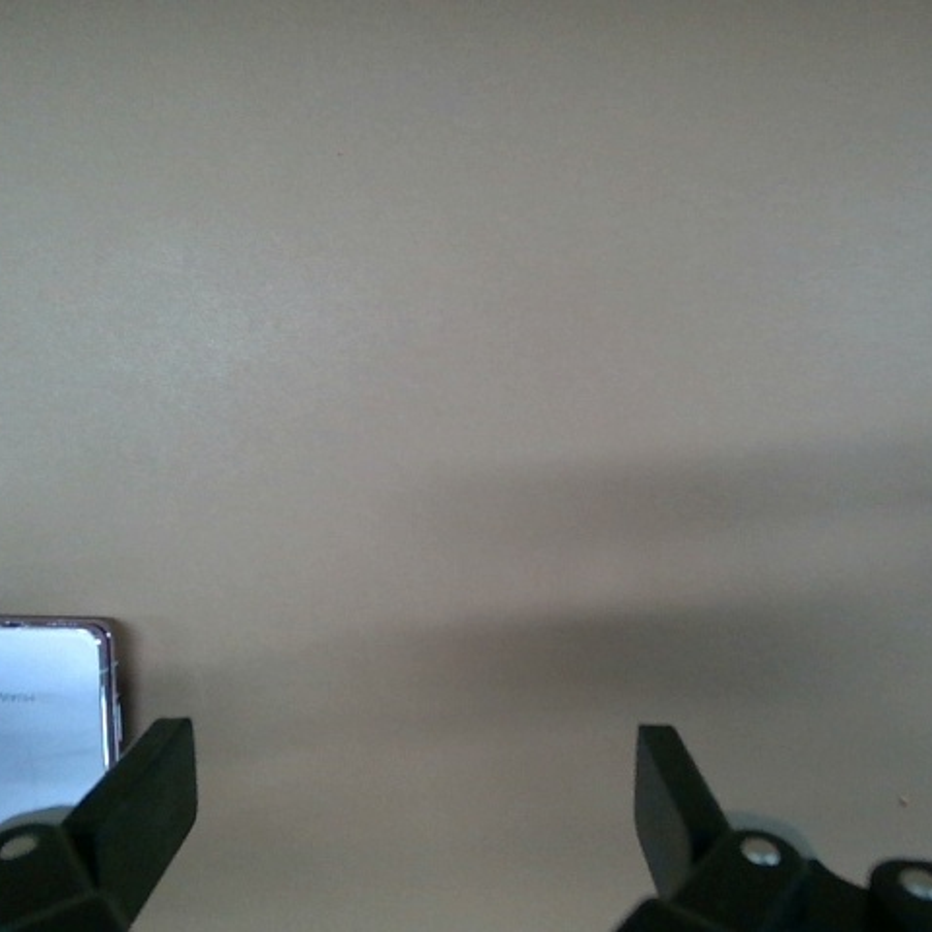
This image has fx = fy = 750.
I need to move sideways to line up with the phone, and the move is 169 mm to the left.
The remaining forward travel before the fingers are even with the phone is 132 mm.
